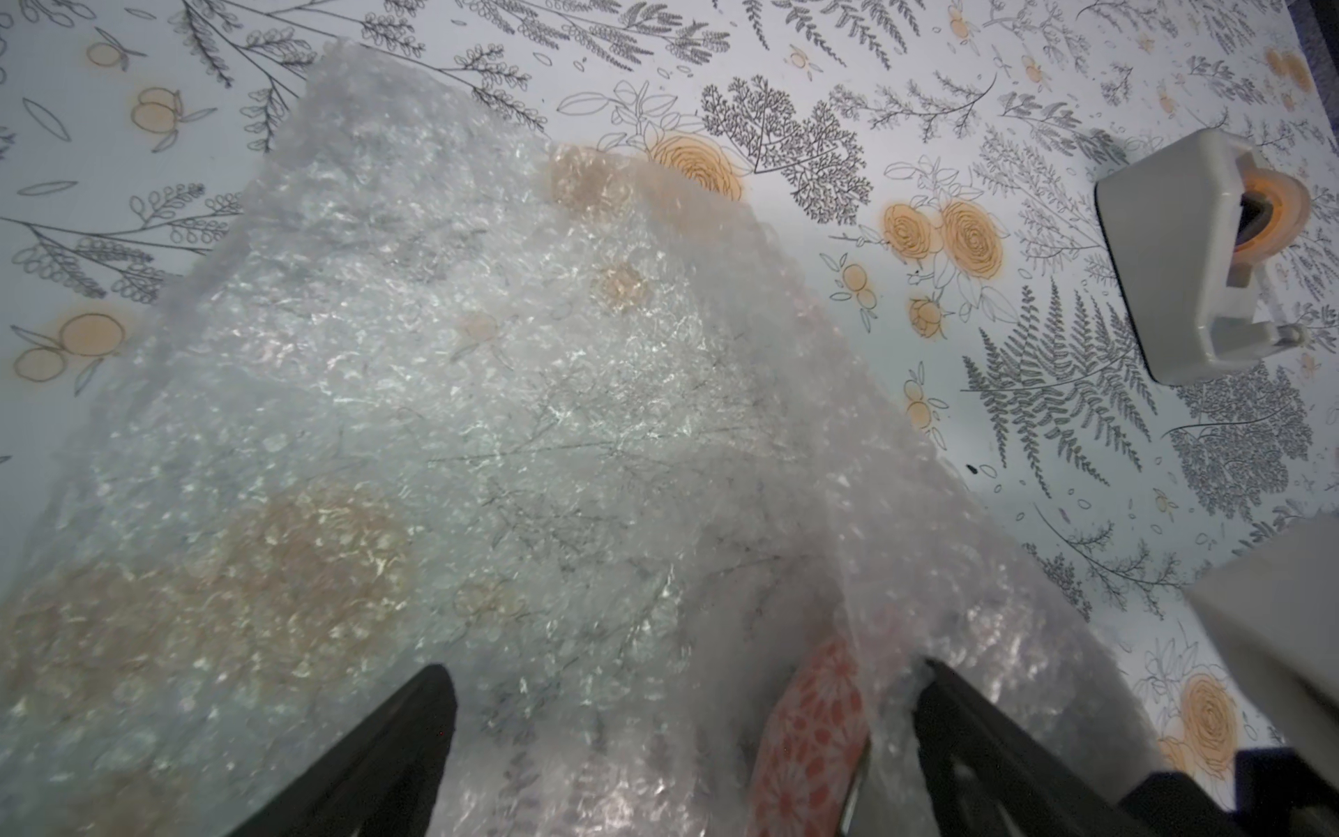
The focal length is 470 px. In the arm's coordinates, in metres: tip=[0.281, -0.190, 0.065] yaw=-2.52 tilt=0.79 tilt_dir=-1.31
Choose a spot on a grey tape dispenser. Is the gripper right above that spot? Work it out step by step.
Grey tape dispenser: at (1188, 254)
Going straight down, the gripper lands at: (619, 639)
Error right in the picture ≈ 0.280 m
Error up in the picture ≈ 0.160 m
Picture right, in the arm's axes = (cos(yaw), sin(yaw)) = (cos(-2.52), sin(-2.52)) = (-0.813, -0.582)
Picture up, in the arm's axes = (-sin(yaw), cos(yaw)) = (0.582, -0.813)
Move = error right × picture right + error up × picture up = 0.280 × (-0.813, -0.582) + 0.160 × (0.582, -0.813) = (-0.135, -0.293) m
Goal = tip + move = (0.281, -0.190) + (-0.135, -0.293) = (0.146, -0.483) m
Length of the move = √((-0.135)² + (-0.293)²) = 0.323 m
Lined up (within 0.02 m)? 0.323 ≥ 0.02, so no
